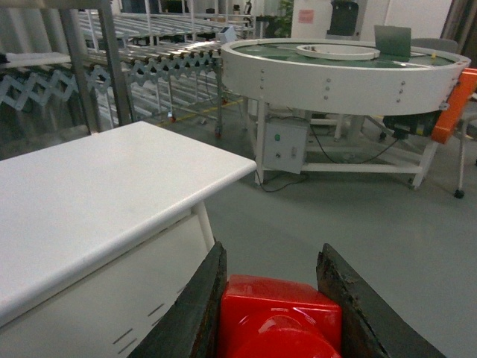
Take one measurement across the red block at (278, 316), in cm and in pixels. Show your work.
Real size ≈ 3.2 cm
Edges: (220, 316), (341, 316)
Size in pixels = 341 - 220 = 121 px
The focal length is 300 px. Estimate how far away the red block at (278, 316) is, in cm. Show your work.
Distance from the camera = focal length · real size / size in pixels = 300 · 3.2 / 121 = 7.9 cm
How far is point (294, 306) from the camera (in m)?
0.078
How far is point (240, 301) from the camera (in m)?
0.078
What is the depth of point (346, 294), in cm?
7.3
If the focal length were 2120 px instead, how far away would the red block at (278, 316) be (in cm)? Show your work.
Distance from the camera = focal length · real size / size in pixels = 2120 · 3.2 / 121 = 56.1 cm
